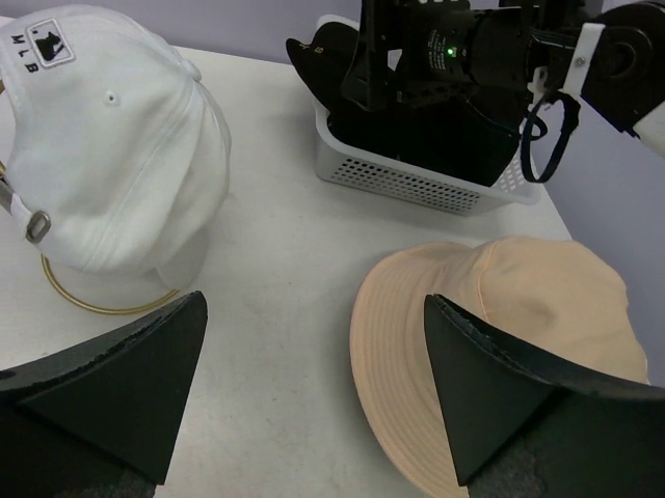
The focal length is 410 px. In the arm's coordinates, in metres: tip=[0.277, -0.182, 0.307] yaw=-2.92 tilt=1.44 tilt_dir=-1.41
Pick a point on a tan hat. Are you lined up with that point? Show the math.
Tan hat: pixel (551, 301)
Going straight down, the gripper lands at: (203, 419)
Offset right in the image ≈ 0.187 m
Offset up in the image ≈ 0.054 m
Image right, in the arm's axes = (cos(yaw), sin(yaw)) = (cos(-2.92), sin(-2.92)) = (-0.976, -0.220)
Image up, in the arm's axes = (-sin(yaw), cos(yaw)) = (0.220, -0.976)
Move = offset right · image right + offset up · image up = 0.187 · (-0.976, -0.220) + 0.054 · (0.220, -0.976) = (-0.171, -0.094) m
New position = tip + move = (0.277, -0.182) + (-0.171, -0.094) = (0.106, -0.276) m
Distance to move = √((-0.171)² + (-0.094)²) = 0.195 m
Lined up (within 0.02 m)? 0.195 ≥ 0.02, so no
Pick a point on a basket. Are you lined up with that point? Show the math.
Basket: pixel (416, 187)
Going straight down, the gripper lands at: (203, 419)
Offset right in the image ≈ 0.224 m
Offset up in the image ≈ 0.308 m
Image right, in the arm's axes = (cos(yaw), sin(yaw)) = (cos(-2.92), sin(-2.92)) = (-0.976, -0.220)
Image up, in the arm's axes = (-sin(yaw), cos(yaw)) = (0.220, -0.976)
Move = offset right · image right + offset up · image up = 0.224 · (-0.976, -0.220) + 0.308 · (0.220, -0.976) = (-0.151, -0.350) m
New position = tip + move = (0.277, -0.182) + (-0.151, -0.350) = (0.126, -0.532) m
Distance to move = √((-0.151)² + (-0.350)²) = 0.381 m
Lined up (within 0.02 m)? 0.381 ≥ 0.02, so no
